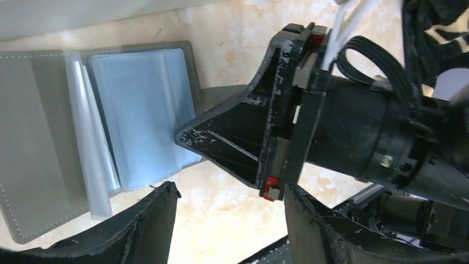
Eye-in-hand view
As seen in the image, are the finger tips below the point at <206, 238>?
no
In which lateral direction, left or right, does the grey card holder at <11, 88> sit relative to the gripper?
left
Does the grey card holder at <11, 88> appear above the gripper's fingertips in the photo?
yes
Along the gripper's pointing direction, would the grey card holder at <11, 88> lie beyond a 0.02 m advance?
yes
